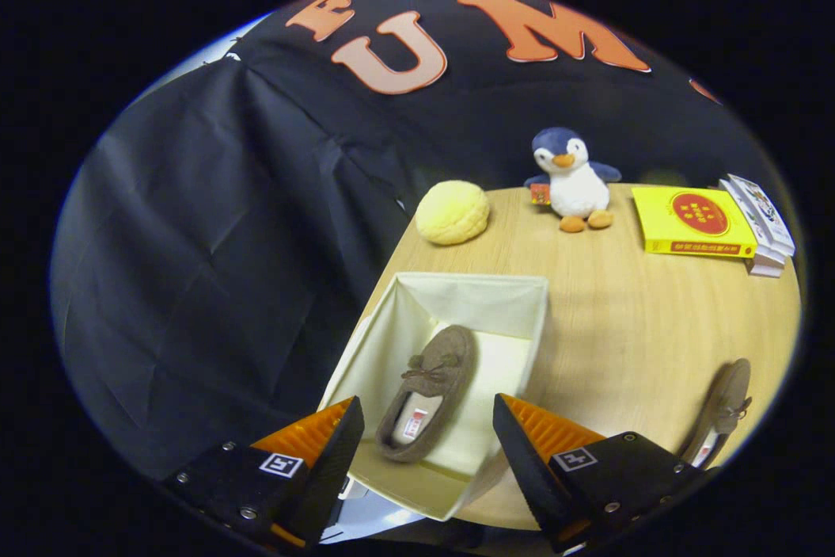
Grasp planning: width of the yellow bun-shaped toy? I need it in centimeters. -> 15.0
